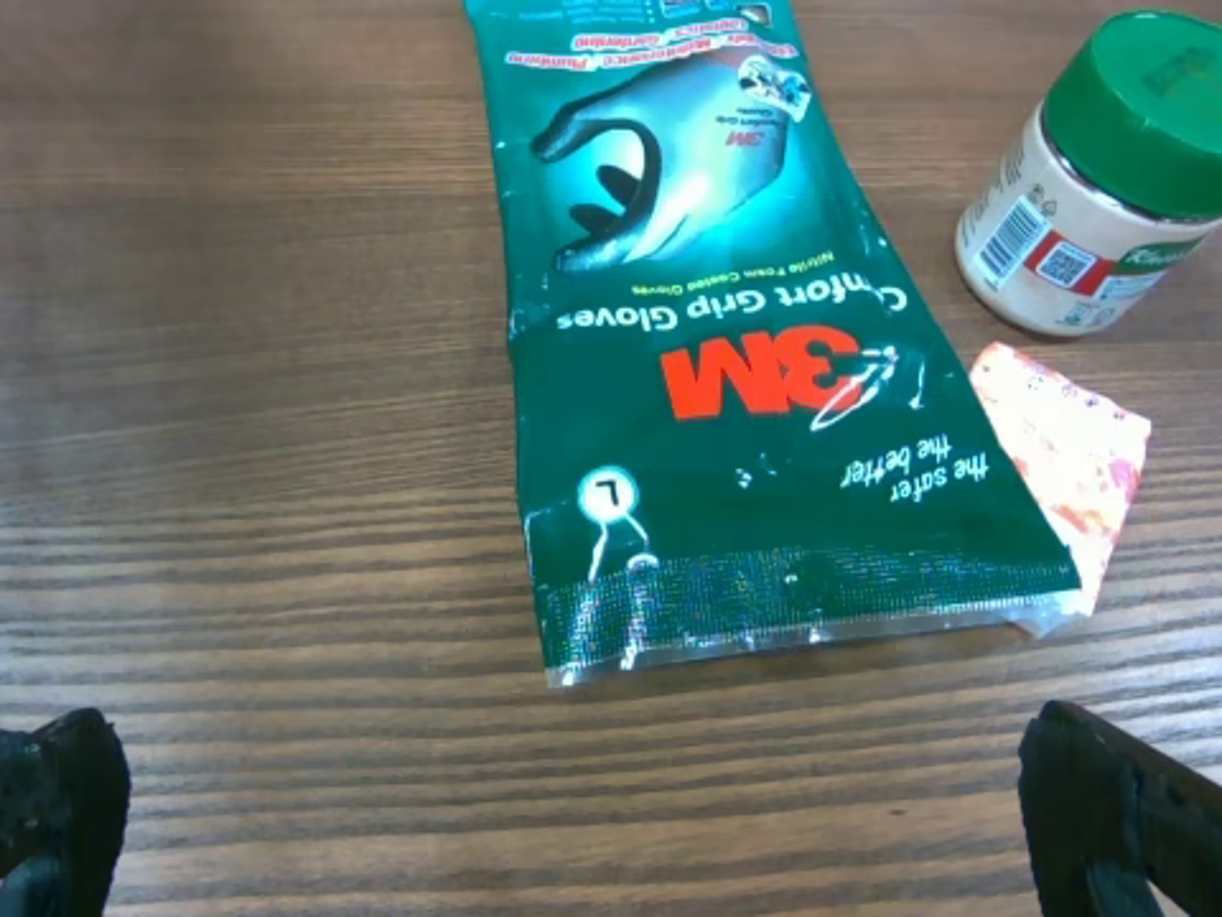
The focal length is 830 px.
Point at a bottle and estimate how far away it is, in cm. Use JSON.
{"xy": [1169, 118], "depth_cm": 23.1}
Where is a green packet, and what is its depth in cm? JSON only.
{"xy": [775, 500], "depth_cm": 22.0}
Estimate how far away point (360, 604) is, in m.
0.224
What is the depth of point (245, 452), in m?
0.241
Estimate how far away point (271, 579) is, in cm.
22.4
